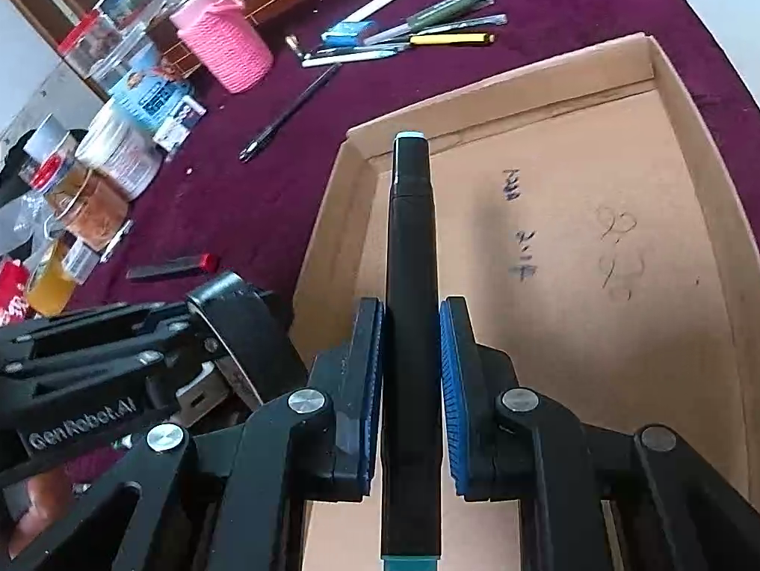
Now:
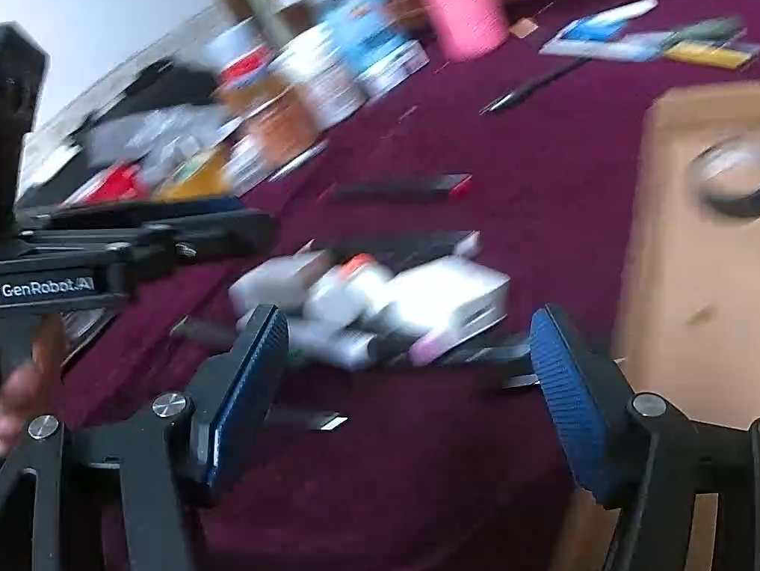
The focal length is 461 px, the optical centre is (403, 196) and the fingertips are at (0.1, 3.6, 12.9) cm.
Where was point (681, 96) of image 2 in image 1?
[368, 126]
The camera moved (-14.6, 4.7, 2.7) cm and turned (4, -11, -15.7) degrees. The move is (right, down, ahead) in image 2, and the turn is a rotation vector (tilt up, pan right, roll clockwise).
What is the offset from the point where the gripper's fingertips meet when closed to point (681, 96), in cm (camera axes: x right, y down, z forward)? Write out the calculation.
In image 1: (368, 126)
Lens distortion: too large to triangulate
Depth by eye ~ 26.9 cm
Right of the camera ~ 19.1 cm
Down from the camera ~ -6.9 cm
Offset = (right, down, depth) - fingertips = (19.1, -6.9, 26.9) - (0.1, 3.6, 12.9) = (19.0, -10.5, 14.0) cm
Between the fingers? no
